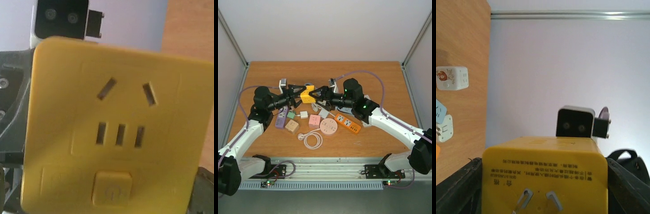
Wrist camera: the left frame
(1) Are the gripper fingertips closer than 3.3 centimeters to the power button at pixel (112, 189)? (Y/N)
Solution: Y
